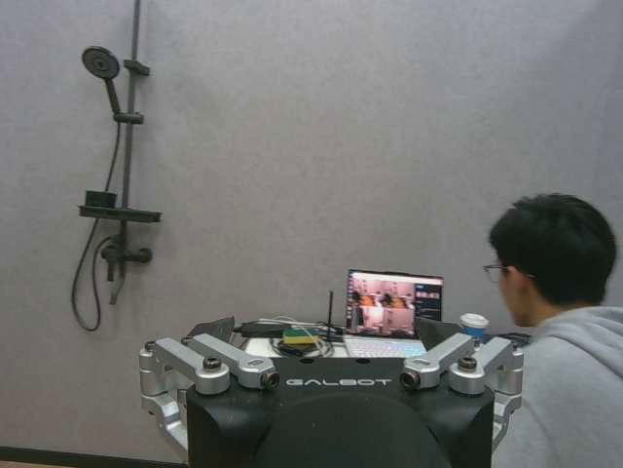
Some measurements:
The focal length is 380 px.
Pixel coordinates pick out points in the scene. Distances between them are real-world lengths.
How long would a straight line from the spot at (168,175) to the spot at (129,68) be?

Between the spot at (168,175) and the spot at (129,68), the distance is 41 cm.

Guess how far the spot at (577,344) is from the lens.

The spot at (577,344) is at a depth of 58 cm.

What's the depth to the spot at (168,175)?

In this image, the depth of the spot at (168,175) is roughly 152 cm.

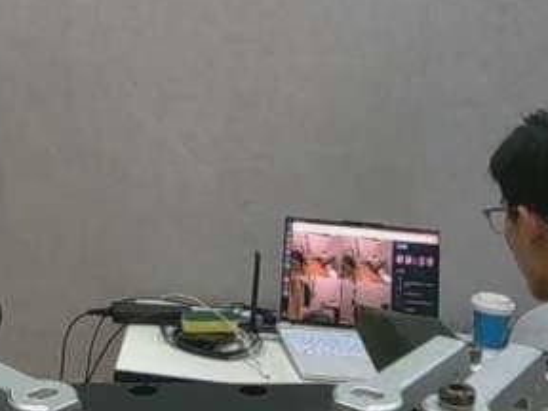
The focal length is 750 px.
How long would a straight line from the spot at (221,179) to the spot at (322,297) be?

Between the spot at (221,179) and the spot at (322,297), the distance is 38 cm.

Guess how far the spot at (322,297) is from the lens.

The spot at (322,297) is at a depth of 166 cm.

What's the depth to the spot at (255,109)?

In this image, the depth of the spot at (255,109) is roughly 182 cm.

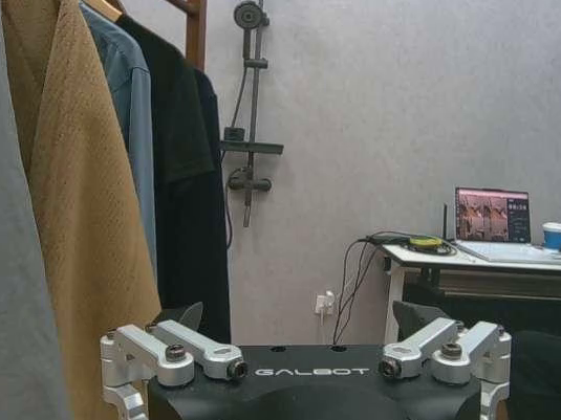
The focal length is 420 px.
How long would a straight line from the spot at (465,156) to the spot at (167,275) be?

Between the spot at (465,156) and the spot at (167,275), the distance is 166 cm.

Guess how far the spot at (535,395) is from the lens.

The spot at (535,395) is at a depth of 120 cm.

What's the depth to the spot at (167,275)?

In this image, the depth of the spot at (167,275) is roughly 71 cm.

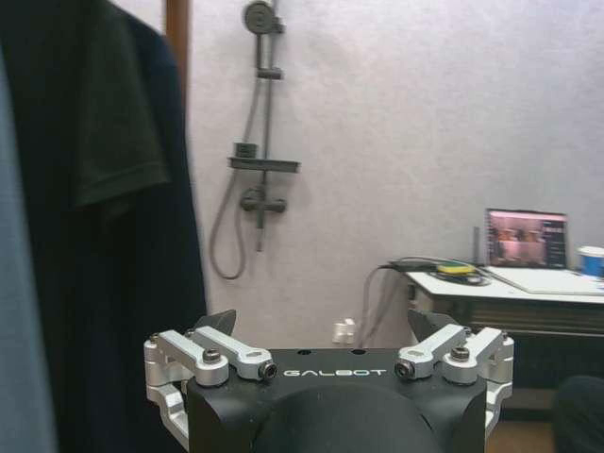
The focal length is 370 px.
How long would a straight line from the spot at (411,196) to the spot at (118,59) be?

Between the spot at (411,196) and the spot at (118,59), the distance is 144 cm.

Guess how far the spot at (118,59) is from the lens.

The spot at (118,59) is at a depth of 33 cm.

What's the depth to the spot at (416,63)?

In this image, the depth of the spot at (416,63) is roughly 155 cm.

